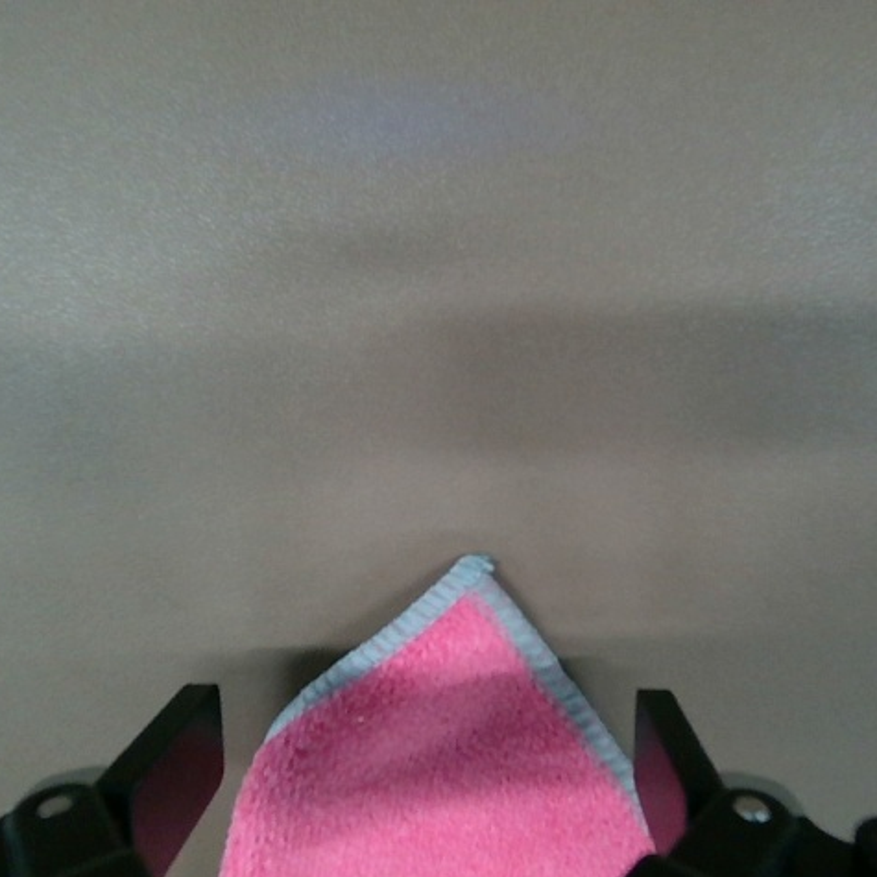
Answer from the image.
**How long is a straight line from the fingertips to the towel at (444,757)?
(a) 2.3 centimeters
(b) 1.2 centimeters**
b

